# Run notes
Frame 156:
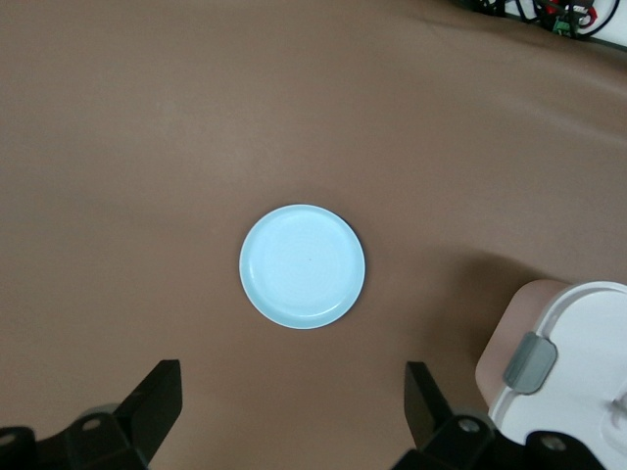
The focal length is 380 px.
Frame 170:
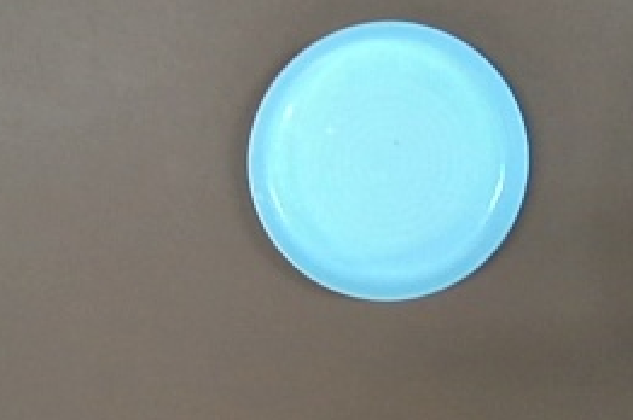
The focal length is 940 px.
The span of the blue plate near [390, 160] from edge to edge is 18.8cm.
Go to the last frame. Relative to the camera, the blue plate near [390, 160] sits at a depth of 63.5cm.
